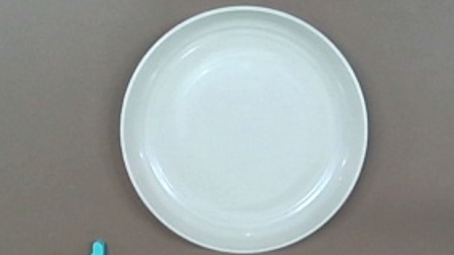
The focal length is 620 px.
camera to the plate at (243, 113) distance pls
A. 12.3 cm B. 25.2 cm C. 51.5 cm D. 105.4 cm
C.
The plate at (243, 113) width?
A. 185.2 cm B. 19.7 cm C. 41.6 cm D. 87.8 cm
B.
